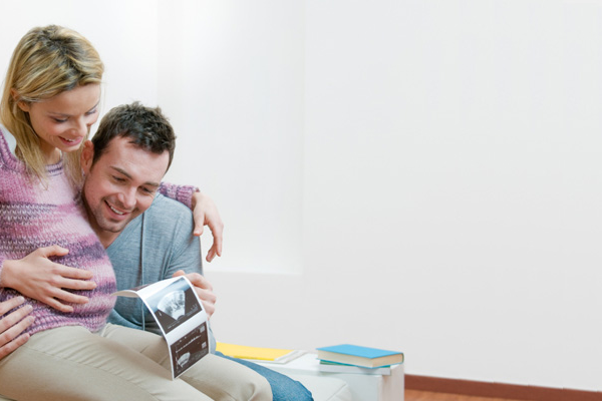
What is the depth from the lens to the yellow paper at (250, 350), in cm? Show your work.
Edge pixels: (216, 345), (291, 353)
Real size across the line of sight ≈ 22.5 cm
Apparent size = sqrt((291 - 216)^2 + (353 - 345)^2) = 75 px
Focal length ≈ 790 px
Distance = focal length * real size / apparent size = 790 * 22.5 / 75 = 237.0 cm
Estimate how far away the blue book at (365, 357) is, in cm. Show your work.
Edge pixels: (316, 349), (403, 362)
Real size across the line of sight ≈ 24.4 cm
Apparent size = sqrt((403 - 316)^2 + (362 - 349)^2) = 88 px
Distance = focal length * real size / apparent size = 790 * 24.4 / 88 = 219.0 cm
